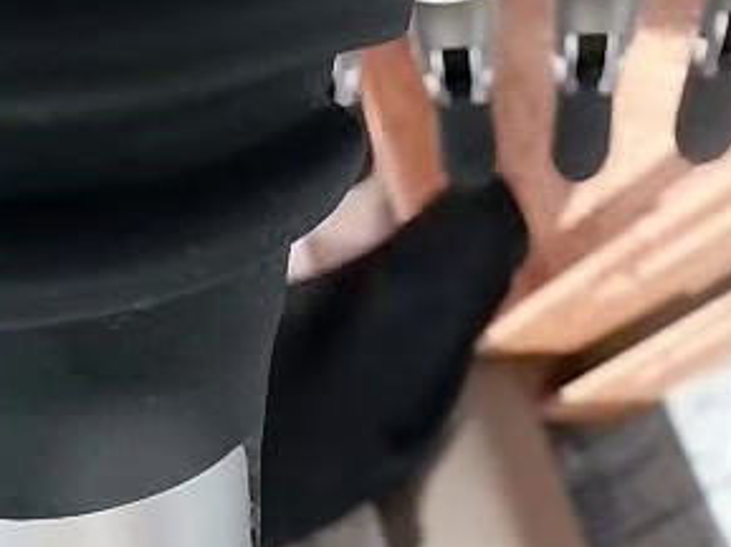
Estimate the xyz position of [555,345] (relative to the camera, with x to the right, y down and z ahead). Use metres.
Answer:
(0.119, 0.045, 0.486)

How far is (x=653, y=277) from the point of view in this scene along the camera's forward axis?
1.426 feet

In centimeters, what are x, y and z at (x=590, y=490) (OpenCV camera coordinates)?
(17.9, 17.1, 60.2)

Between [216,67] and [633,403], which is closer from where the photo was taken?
[216,67]

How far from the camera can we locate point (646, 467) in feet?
1.902

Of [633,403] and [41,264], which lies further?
[633,403]

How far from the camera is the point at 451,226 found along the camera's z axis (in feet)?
1.400

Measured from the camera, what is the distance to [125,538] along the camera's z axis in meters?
0.072

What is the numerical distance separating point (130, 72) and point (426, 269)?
37.0 cm

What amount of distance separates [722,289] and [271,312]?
1.514 feet

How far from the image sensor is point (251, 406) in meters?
0.077

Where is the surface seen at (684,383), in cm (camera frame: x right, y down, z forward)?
(24.1, 8.2, 57.4)

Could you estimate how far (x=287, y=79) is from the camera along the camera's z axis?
67 millimetres

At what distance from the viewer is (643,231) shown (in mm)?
382

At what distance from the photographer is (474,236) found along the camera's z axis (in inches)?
16.73

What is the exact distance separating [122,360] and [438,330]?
358 mm

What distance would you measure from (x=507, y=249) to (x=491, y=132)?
255 millimetres

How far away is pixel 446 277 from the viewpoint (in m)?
0.422

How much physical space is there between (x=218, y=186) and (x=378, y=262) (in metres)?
0.370

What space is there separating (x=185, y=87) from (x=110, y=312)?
1.7 centimetres

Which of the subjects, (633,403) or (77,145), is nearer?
(77,145)
